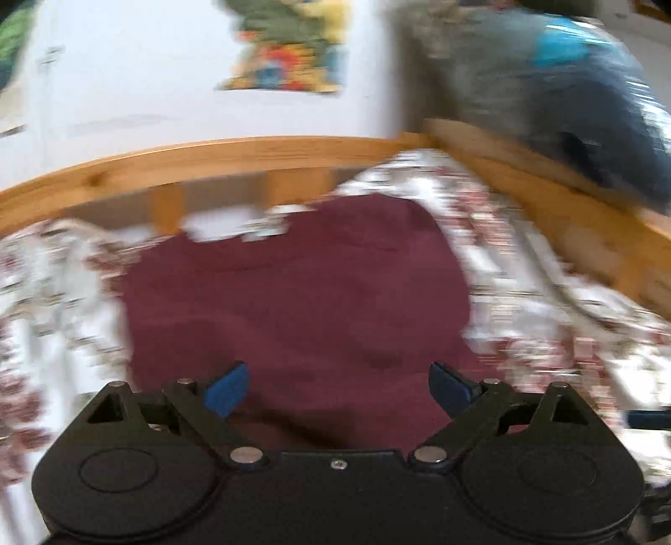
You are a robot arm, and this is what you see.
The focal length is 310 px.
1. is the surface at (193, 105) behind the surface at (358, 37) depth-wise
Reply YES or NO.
NO
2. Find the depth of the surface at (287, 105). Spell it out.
forty-nine centimetres
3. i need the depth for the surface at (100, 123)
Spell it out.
thirty-two centimetres
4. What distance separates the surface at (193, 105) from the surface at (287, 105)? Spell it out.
seventeen centimetres
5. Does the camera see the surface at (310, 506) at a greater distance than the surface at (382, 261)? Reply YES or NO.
NO
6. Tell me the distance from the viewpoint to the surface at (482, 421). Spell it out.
seven centimetres
